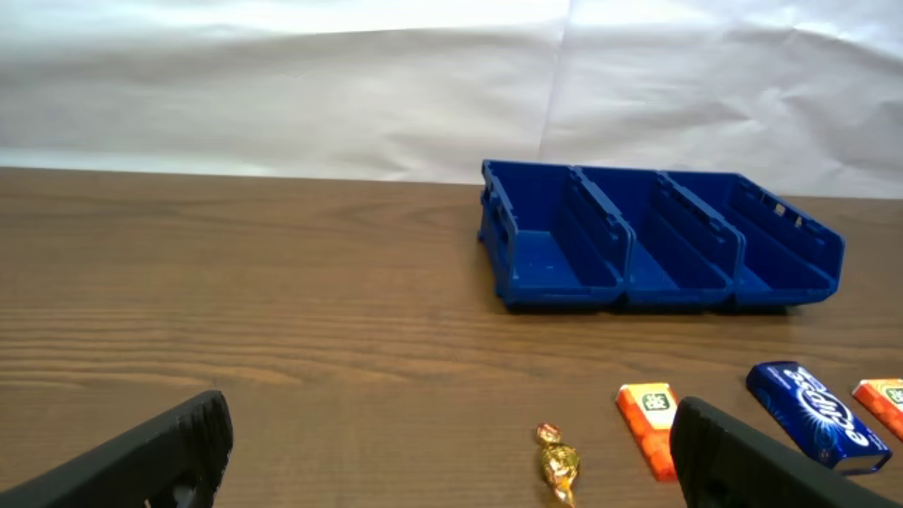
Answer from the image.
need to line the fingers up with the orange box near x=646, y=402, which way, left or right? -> Right.
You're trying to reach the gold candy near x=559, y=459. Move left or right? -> Right.
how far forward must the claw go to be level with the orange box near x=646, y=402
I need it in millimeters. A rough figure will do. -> Roughly 166 mm.
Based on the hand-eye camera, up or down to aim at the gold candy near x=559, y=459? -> Down.
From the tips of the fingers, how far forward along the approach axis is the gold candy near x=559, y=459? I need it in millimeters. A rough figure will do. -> Roughly 115 mm.
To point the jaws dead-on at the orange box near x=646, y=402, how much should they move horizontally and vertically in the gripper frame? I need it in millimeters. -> Right 127 mm, then down 150 mm.
